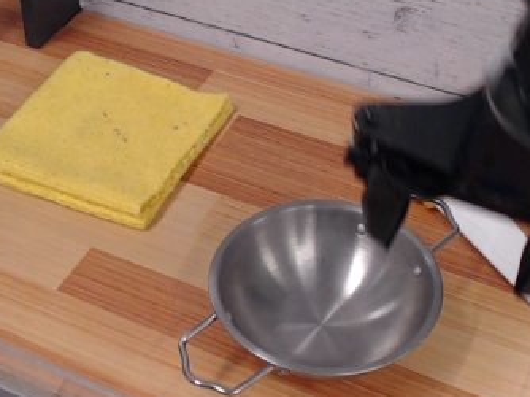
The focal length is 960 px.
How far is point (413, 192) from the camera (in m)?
0.331
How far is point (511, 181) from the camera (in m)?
0.303
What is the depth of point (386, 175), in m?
0.326
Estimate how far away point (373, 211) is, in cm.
34.6
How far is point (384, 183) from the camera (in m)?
0.327
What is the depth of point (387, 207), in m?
0.339
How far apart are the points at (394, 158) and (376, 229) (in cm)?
4.1
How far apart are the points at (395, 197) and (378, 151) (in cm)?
1.7
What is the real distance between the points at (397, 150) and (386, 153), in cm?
0.4
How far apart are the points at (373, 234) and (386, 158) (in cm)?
4.5
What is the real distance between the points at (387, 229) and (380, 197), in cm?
2.4
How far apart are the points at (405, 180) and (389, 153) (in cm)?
1.1
